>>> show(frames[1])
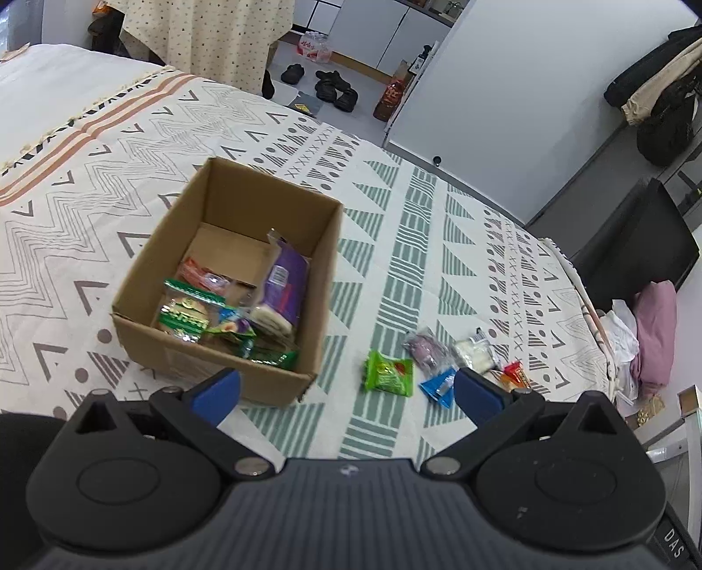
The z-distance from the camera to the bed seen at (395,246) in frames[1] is 475 mm.
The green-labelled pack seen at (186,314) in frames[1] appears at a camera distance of 261 mm.
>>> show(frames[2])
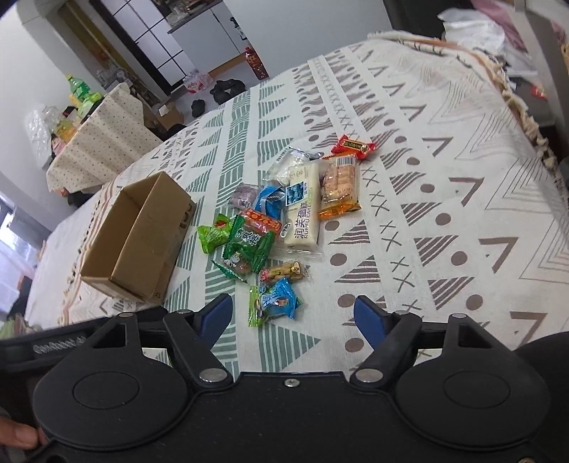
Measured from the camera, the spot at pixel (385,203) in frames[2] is 282 mm away.
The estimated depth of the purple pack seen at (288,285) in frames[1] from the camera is 293 mm.
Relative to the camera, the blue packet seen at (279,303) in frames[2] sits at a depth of 259 mm.
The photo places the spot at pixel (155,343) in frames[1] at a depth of 187 mm.
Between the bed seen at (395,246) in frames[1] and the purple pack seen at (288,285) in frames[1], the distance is 229 mm.
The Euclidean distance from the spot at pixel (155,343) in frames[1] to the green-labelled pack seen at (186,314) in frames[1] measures 77 mm.
